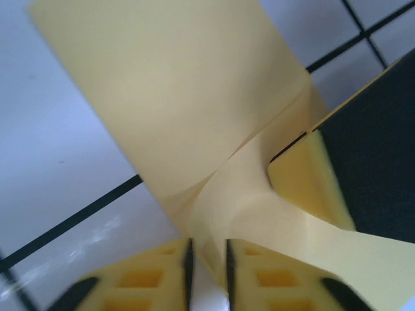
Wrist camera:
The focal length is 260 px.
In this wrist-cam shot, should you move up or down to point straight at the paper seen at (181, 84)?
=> Up.
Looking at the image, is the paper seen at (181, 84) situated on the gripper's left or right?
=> Left.
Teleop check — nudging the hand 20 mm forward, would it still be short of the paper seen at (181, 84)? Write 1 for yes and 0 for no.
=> 1
